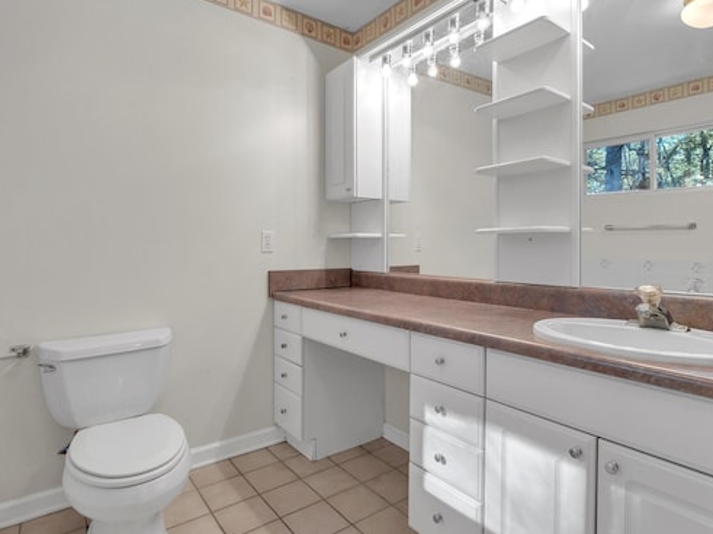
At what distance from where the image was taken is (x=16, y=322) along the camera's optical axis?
1.73 m

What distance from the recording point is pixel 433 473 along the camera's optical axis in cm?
140

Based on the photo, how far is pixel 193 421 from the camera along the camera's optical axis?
214 centimetres

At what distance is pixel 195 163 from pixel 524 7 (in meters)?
1.59

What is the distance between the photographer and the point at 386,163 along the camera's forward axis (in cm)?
234

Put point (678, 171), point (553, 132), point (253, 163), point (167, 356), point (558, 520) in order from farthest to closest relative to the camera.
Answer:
point (253, 163) > point (167, 356) > point (553, 132) > point (678, 171) > point (558, 520)

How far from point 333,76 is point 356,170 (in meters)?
0.60

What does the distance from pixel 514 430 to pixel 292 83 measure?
2.06 metres

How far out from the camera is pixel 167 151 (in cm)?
202

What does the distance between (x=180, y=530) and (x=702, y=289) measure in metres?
1.98

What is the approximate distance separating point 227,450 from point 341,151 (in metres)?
1.69

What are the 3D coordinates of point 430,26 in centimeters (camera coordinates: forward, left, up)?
(203, -36, 117)

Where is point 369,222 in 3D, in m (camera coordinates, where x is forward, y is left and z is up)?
(2.47, -0.08, 0.26)

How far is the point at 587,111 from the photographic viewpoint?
1471 mm

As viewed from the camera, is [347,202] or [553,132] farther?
[347,202]

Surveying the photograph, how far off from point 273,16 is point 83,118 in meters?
1.10

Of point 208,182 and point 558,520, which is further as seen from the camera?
point 208,182

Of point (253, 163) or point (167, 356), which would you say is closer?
point (167, 356)

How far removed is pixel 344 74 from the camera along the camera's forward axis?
7.60ft

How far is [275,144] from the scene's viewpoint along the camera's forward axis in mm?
2318

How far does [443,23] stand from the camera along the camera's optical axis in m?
1.98

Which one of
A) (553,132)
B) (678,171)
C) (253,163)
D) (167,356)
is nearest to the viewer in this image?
(678,171)

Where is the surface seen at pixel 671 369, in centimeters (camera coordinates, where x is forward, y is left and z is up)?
(85, -64, -21)
